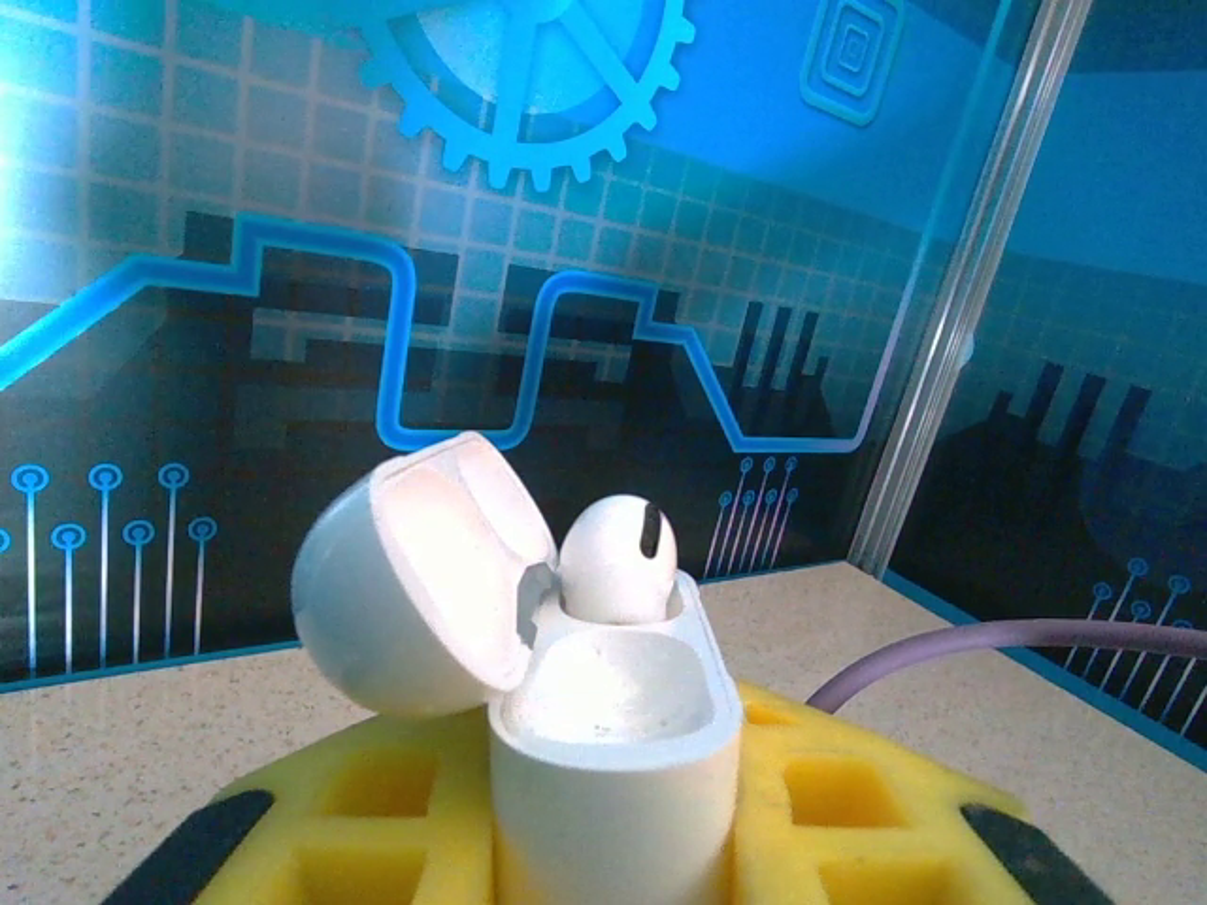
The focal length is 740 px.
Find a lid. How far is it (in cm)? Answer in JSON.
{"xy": [406, 575], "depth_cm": 5.3}
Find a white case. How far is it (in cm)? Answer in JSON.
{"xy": [613, 755], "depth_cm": 5.2}
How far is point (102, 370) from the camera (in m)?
0.428
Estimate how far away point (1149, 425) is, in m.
0.724
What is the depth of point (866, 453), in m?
0.906
